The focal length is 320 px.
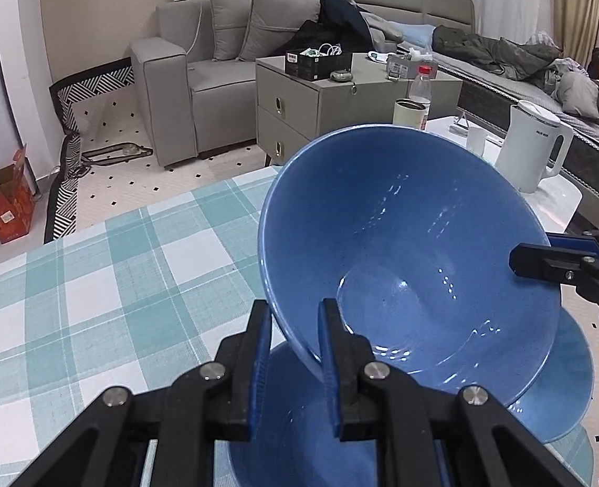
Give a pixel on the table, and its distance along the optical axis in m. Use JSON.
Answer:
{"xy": [88, 274], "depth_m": 0.364}

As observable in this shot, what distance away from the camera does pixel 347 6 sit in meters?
1.374

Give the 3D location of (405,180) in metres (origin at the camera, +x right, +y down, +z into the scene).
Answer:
(0.069, -0.041, 0.200)

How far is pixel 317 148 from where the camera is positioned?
0.168 meters

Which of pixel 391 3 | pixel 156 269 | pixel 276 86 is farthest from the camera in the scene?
pixel 391 3

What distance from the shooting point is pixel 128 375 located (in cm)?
27.7

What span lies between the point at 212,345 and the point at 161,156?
122.0 cm

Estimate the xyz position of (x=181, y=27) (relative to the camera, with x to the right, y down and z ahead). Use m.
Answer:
(-0.667, -1.208, 1.424)

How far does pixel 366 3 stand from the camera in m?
1.859

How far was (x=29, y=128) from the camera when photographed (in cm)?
101.4

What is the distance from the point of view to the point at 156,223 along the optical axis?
1.453 ft

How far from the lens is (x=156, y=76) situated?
1.031m

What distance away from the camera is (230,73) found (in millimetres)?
1352

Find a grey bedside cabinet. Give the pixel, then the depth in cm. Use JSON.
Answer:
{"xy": [298, 108], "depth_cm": 92.9}

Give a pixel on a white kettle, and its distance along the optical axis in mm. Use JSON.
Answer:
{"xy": [534, 149], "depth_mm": 650}

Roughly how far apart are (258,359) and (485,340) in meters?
0.140

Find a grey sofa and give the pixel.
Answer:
(193, 75)

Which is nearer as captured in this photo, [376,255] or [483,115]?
[376,255]

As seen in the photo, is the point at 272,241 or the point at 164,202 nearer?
the point at 272,241

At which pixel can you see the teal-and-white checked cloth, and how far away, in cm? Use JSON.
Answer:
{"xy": [51, 311], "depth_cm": 31.5}

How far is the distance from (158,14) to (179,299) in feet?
5.825
